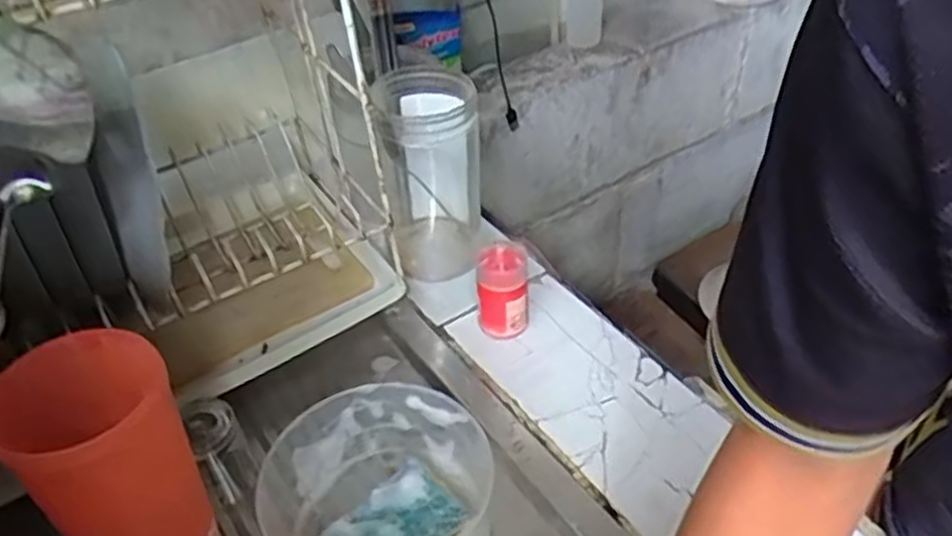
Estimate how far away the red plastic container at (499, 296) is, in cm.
62.1
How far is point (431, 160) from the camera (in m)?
0.639
